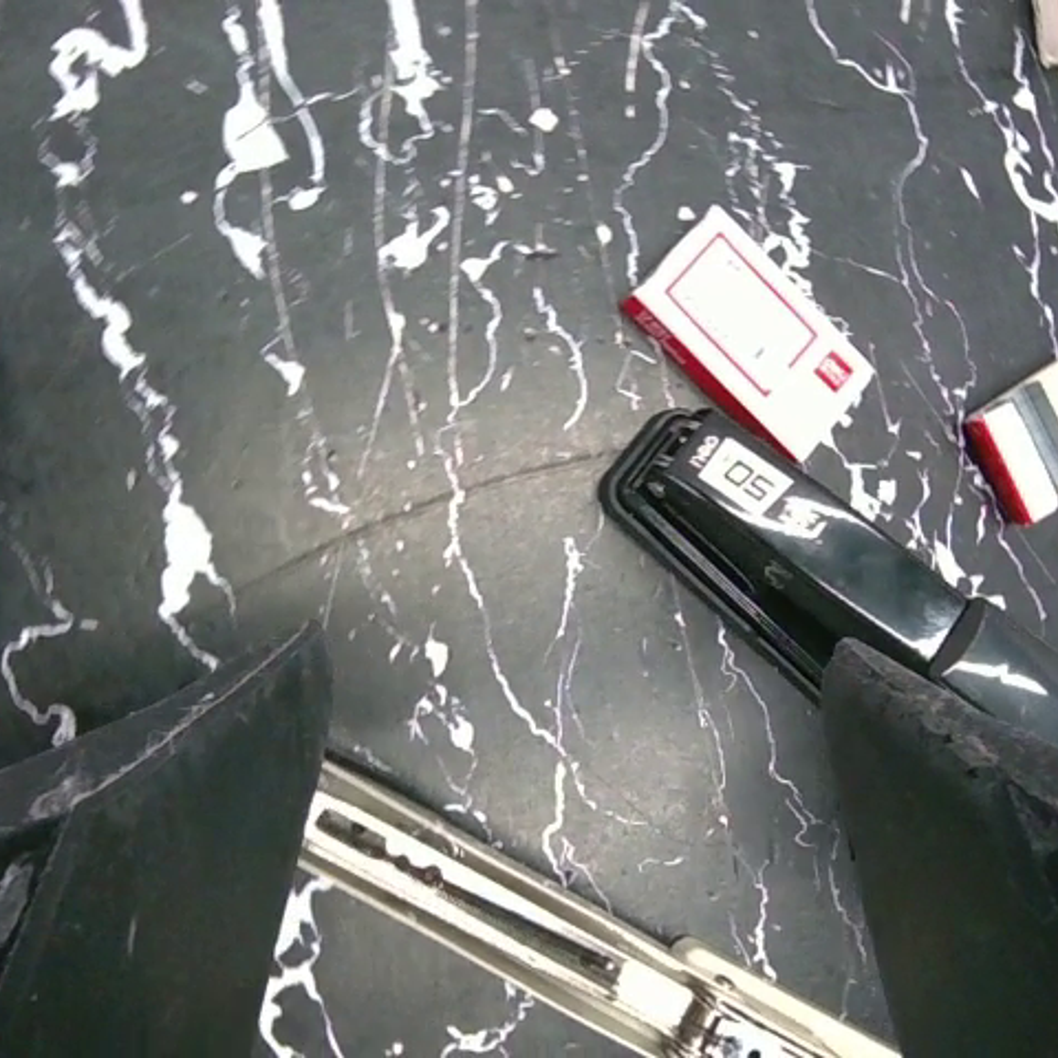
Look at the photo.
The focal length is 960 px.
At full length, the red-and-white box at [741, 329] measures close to 2.7 inches.
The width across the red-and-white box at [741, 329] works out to 1.6 inches.
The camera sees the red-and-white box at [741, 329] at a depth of 10.7 inches.
